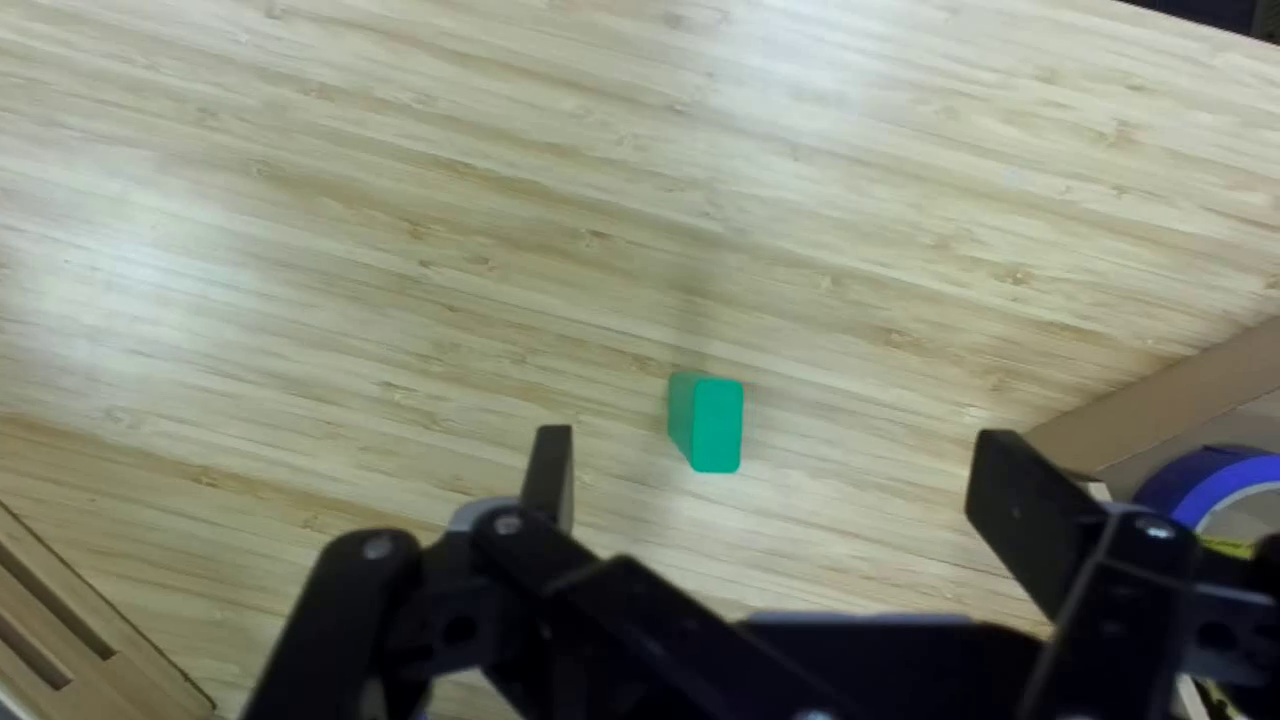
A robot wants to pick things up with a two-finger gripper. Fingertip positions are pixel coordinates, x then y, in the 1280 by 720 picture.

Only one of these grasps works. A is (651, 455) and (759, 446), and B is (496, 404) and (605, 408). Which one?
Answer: A

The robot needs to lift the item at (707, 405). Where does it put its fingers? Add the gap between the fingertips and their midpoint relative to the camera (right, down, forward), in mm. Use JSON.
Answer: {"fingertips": [[650, 413], [758, 416]], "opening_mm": 38, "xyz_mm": [23, 18, 256]}

